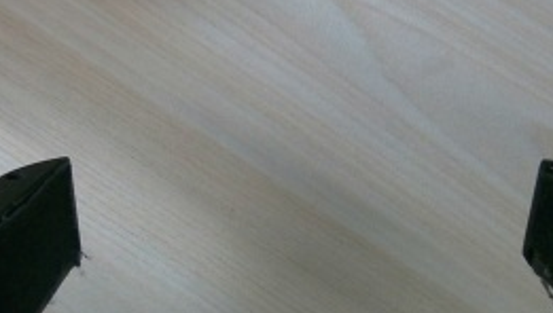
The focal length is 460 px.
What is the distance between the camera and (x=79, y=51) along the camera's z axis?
0.541ft

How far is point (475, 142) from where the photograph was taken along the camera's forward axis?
166mm

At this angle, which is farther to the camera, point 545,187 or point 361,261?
point 361,261

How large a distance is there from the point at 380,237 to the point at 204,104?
7.8cm

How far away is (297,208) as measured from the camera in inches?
6.45

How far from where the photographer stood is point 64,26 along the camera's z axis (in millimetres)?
165

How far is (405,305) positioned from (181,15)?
131 mm

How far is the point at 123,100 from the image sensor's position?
164mm

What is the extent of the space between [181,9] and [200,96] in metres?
0.033

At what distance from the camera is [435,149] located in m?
0.166

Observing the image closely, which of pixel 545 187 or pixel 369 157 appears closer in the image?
pixel 545 187

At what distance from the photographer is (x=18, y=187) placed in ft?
0.241

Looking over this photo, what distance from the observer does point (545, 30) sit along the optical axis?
0.552ft

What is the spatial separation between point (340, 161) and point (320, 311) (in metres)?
0.053

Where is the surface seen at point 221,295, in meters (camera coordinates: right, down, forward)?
(-0.019, 0.048, 0.162)

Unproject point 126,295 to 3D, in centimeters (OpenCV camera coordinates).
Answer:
(-5.3, 4.9, 16.1)

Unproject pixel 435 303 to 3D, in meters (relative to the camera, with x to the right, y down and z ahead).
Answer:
(0.055, 0.051, 0.163)

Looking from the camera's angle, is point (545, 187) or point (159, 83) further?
point (159, 83)

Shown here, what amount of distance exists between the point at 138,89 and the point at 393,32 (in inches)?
3.72

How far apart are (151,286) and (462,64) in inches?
5.36

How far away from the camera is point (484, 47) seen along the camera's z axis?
168 mm
